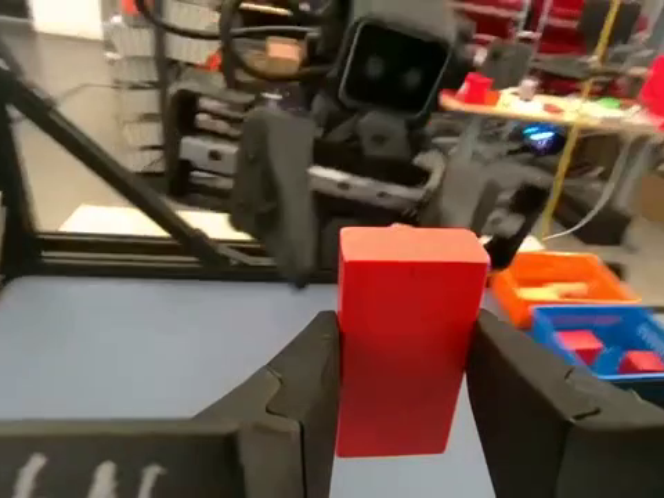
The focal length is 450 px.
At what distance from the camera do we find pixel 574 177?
3585 millimetres

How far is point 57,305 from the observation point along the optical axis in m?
0.49

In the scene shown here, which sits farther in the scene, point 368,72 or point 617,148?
point 617,148

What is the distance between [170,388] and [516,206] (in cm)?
33.6

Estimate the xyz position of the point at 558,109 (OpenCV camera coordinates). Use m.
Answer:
(1.198, -0.736, 2.301)

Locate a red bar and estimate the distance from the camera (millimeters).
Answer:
[403,339], 94 millimeters

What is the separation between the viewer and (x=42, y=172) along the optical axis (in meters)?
2.53

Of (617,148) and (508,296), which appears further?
(617,148)

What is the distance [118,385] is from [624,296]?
561mm

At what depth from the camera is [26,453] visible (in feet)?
0.12

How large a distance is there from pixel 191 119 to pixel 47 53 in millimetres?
5312

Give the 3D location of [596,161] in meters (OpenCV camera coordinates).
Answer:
(2.256, -0.748, 3.678)

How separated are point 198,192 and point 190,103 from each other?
0.04 m

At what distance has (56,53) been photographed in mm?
4461

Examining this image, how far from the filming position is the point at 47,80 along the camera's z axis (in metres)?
3.73

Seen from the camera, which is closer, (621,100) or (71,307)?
(71,307)

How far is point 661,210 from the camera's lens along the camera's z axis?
10.273 feet

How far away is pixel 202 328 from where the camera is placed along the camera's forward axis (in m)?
0.48
